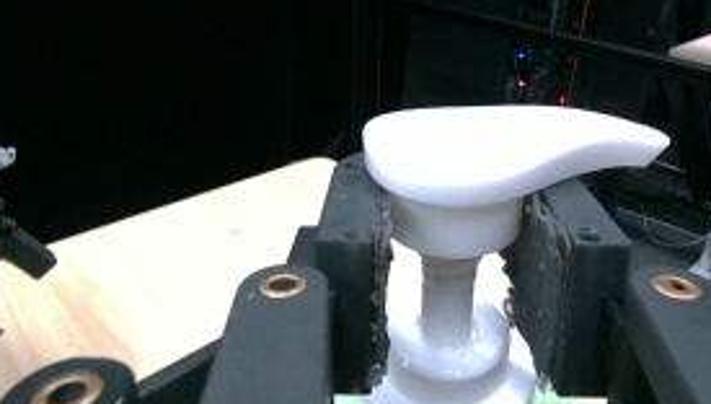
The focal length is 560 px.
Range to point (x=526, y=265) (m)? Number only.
0.092
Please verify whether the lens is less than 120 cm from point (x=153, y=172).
no
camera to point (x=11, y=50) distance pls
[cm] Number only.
117.7
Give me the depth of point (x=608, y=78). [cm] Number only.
180.0
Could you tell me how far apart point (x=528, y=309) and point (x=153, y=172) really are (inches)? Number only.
60.5
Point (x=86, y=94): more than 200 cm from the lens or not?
no
